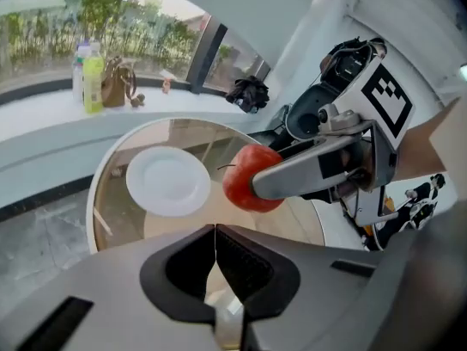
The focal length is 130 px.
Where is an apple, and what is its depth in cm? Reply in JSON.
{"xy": [245, 177], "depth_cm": 11.8}
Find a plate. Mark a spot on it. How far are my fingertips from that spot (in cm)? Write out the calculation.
Where the fingertips would meet: pixel (224, 222), depth: about 11.0 cm
Plate: pixel (166, 184), depth: about 21.8 cm
Forward = object depth - fingertip depth = 21.8 - 11.0 = 10.8 cm
Right of the fingertips: about -9.3 cm
Down from the fingertips: about -1.6 cm
Straight-line distance = sqrt(forward^2 + right^2 + down^2) = sqrt(10.8^2 + (-9.3)^2 + (-1.6)^2) = 14.3 cm
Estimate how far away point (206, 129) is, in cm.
48.9
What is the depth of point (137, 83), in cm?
59.8
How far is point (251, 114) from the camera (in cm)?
122.2
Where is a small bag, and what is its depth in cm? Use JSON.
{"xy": [114, 87], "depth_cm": 35.6}
